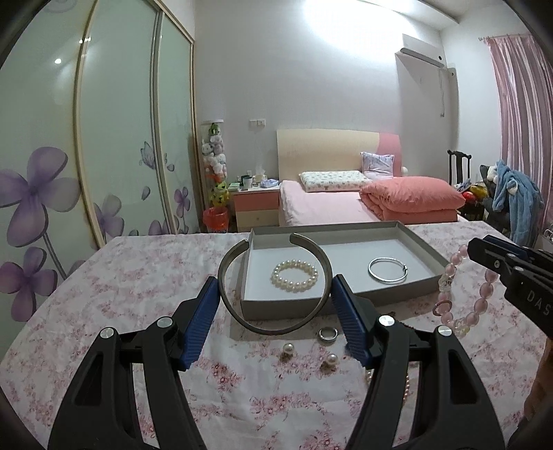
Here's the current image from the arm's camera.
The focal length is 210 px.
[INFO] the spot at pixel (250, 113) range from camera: 203 centimetres
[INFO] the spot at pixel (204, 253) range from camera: 40 centimetres
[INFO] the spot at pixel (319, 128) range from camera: 212 centimetres
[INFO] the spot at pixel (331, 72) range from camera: 188 centimetres
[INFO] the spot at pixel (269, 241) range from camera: 41 centimetres
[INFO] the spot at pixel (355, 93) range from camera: 197 centimetres
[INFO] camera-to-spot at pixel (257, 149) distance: 218 centimetres
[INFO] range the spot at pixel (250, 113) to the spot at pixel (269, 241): 204 centimetres
